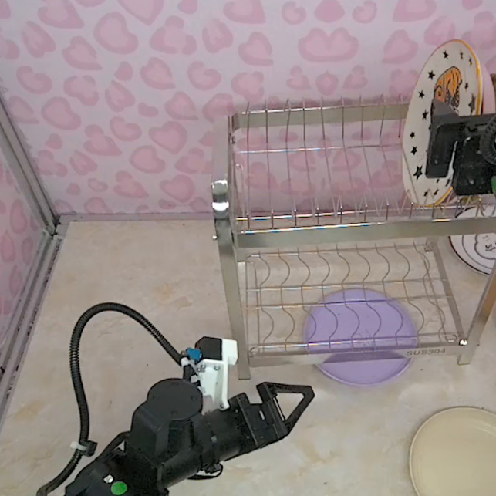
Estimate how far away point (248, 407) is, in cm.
66.1
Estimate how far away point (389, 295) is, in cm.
105.6
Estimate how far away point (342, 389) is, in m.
0.970
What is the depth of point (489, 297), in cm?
86.0
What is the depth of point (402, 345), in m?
0.985
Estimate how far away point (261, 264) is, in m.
1.095
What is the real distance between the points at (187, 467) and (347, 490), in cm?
33.2
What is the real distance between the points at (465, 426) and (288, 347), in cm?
30.8
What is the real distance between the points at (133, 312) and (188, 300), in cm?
39.1
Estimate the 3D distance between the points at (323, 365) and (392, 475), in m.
0.204
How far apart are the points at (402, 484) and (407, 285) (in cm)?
35.6
